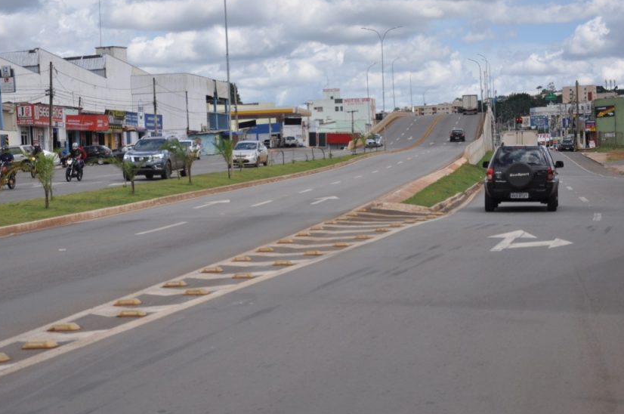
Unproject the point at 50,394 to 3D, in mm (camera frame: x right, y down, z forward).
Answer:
(-1914, 1373, 6344)

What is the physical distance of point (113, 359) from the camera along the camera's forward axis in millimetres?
7338

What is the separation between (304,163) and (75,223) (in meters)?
33.3

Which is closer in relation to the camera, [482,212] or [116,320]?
[116,320]

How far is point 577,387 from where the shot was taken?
6365mm

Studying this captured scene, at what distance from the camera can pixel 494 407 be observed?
5882mm

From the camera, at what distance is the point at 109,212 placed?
80.8 ft

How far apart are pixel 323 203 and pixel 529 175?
644 centimetres

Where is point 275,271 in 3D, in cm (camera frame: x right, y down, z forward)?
(-52, 91, 1228)

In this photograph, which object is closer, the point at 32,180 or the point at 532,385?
the point at 532,385

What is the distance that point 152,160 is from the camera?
3826 centimetres

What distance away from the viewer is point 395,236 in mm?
16490

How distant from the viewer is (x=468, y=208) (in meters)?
25.7

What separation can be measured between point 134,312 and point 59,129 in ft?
223

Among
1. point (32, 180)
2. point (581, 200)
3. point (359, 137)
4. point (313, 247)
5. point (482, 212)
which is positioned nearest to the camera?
point (313, 247)

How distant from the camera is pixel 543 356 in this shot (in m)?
7.29

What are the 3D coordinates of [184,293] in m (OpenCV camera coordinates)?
(-1.57, 1.06, 10.68)

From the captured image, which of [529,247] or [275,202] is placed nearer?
[529,247]

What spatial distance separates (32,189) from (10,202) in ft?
25.5

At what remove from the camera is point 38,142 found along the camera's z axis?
231ft

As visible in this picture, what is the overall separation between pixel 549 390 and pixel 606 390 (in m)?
0.41

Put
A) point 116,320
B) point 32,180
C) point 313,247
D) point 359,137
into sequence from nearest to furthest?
point 116,320
point 313,247
point 32,180
point 359,137

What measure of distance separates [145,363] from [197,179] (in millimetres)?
30839
